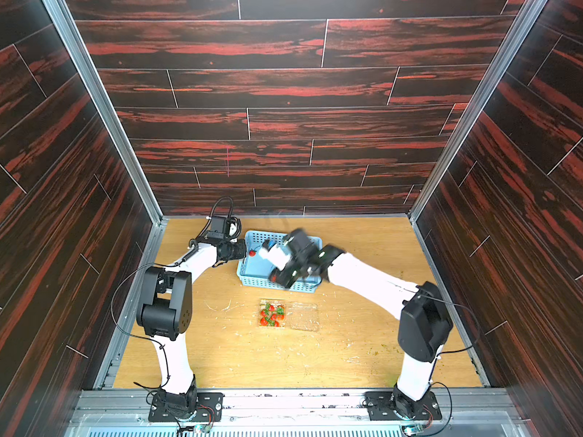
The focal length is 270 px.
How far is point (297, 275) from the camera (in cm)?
73.0
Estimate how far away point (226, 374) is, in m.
0.81
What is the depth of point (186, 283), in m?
0.53
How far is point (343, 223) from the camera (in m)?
1.20
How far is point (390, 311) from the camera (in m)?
0.53
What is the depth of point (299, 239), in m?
0.67
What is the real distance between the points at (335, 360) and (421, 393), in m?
0.27
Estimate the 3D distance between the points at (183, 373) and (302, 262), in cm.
39.0
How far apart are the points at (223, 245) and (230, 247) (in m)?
0.09
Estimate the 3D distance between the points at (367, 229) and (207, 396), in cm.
88.6
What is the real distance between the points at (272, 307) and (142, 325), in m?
0.48
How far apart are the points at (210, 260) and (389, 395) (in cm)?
63.4
